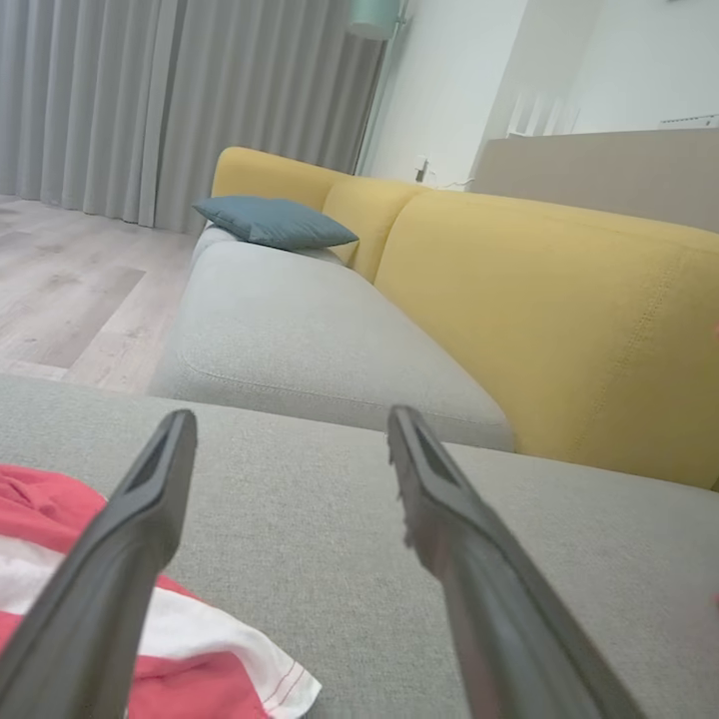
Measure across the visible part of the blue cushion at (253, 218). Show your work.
Actual span ≈ 64.7 cm
Edge pixels: (193, 206), (357, 239)
Span in pixels = √((357 - 193)² + (239 - 206)²) = 167 px
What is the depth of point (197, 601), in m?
0.245
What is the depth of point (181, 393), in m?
0.664
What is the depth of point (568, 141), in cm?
132.3
